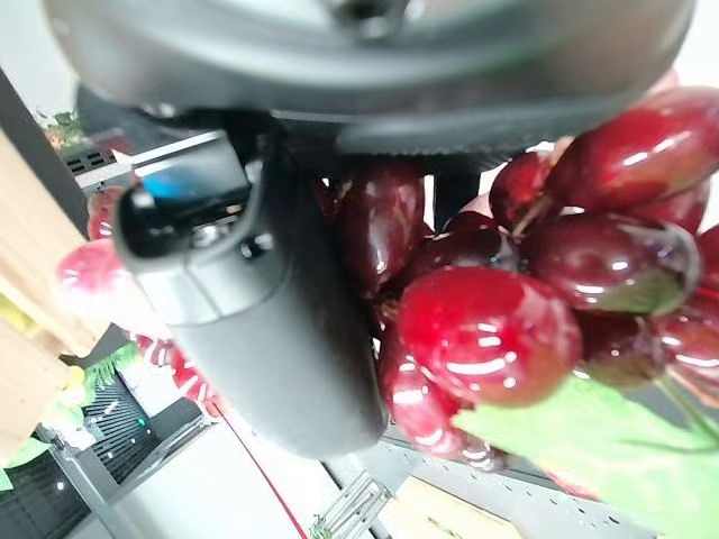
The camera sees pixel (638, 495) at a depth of 7.3 cm.
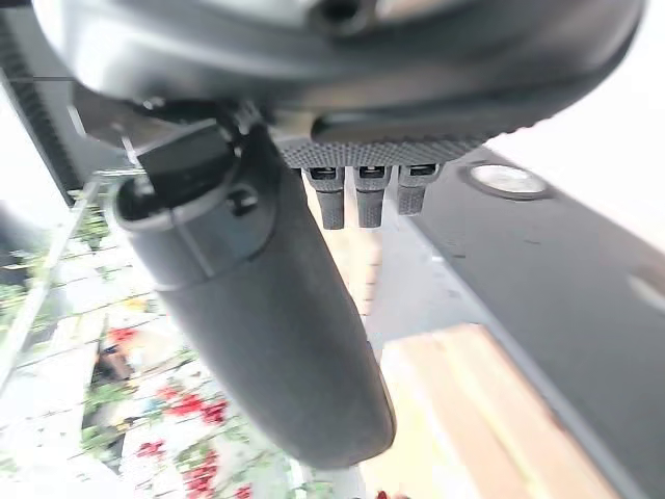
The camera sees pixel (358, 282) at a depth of 72.6 cm.
